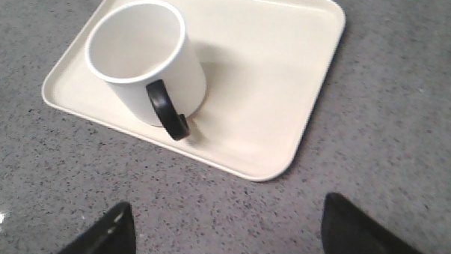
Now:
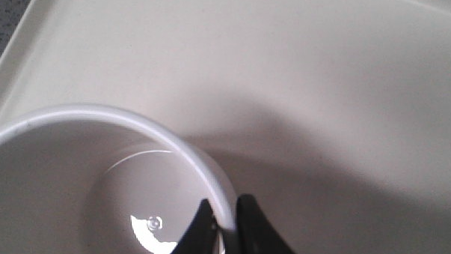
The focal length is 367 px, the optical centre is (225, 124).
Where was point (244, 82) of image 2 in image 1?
[200, 38]
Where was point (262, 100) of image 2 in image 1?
[208, 43]
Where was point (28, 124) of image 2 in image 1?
[128, 5]
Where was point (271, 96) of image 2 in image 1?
[212, 41]
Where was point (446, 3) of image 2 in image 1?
[280, 2]
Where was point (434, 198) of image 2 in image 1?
[278, 66]
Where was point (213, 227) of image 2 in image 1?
on the gripper
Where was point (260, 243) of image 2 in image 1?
on the gripper
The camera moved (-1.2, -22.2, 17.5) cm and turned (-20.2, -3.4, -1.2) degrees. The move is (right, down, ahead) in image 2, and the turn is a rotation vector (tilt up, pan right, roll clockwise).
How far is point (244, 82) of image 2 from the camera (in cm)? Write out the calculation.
In image 1: (200, 38)
Lens distortion: small
Corrected for the turn = (200, 38) rotated by (20.2, 3.4, 1.2) degrees = (223, -118)
Parallax in y = -118 − 82 = -200 px
Pixels from centre = -118 − 124 = -242 px
Depth = (focal length × move down − pixels from centre × move ahead) / parallax = (367 × (-22.2) − (-242) × 17.5) / (-200) = (-8147.4 − (-4235)) / (-200) = -3912.4 / (-200) = 19.6 cm
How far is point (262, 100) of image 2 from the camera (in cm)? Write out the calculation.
In image 1: (208, 43)
Lens distortion: small
Corrected for the turn = (208, 43) rotated by (20.2, 3.4, 1.2) degrees = (233, -111)
Parallax in y = -111 − 100 = -211 px
Pixels from centre = -111 − 124 = -235 px
Depth = (focal length × move down − pixels from centre × move ahead) / parallax = (367 × (-22.2) − (-235) × 17.5) / (-211) = (-8147.4 − (-4112.5)) / (-211) = -4034.9 / (-211) = 19.1 cm
